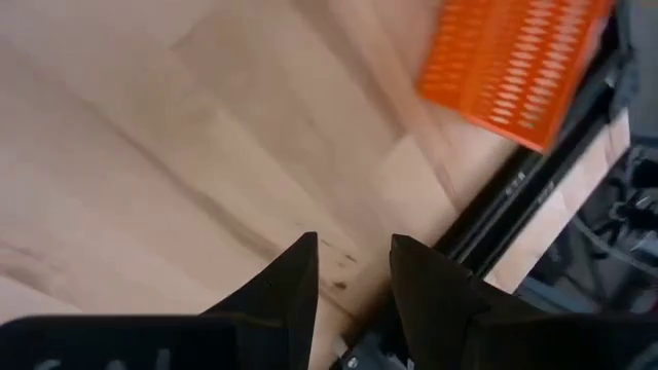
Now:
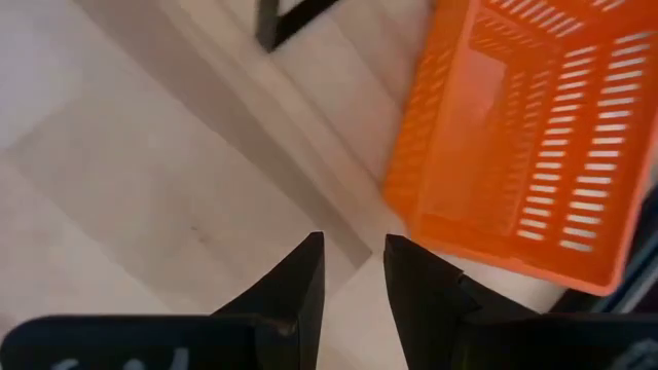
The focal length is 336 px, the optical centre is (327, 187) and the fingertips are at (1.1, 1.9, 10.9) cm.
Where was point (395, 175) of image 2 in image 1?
[435, 75]
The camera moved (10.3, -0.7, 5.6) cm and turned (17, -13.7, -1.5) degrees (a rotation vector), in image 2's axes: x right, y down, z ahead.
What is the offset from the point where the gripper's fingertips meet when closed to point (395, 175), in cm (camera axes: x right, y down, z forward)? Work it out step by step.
Same point in image 1: (435, 75)
Lens distortion: small
Corrected for the turn = (435, 75) rotated by (-17, 13.7, 1.5) degrees = (526, 177)
Disparity in x = 526 − 395 = 131 px
Pixels from centre = 526 − 327 = 199 px
Depth = (focal length × move right − pixels from centre × move ahead) ÷ disparity = (336 × 10.3 − 199 × 5.6) ÷ 131 = (3460.8 − 1114.4) ÷ 131 = 2346.4 ÷ 131 = 17.9 cm
Right of the camera = (x − centre x) × depth ÷ focal length = (395 − 327) × 17.9 ÷ 336 = 3.6 cm
Down from the camera = (y − centre y) × depth ÷ focal length = (175 − 187) × 17.9 ÷ 336 = -0.6 cm
Offset = (right, down, depth) − fingertips = (3.6, -0.6, 17.9) − (1.1, 1.9, 10.9) = (2.5, -2.5, 7.0) cm
Would the fingertips close on that exact spot? no
